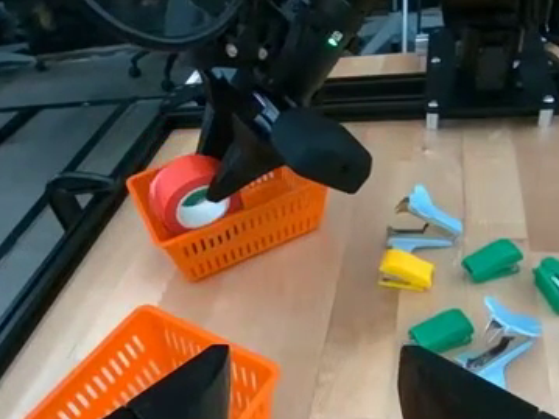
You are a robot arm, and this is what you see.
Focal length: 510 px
### Is the orange basket at (156, 341) at a distance of less than 4.1 inches from the tips of the gripper fingers?
1: No
2: Yes
1

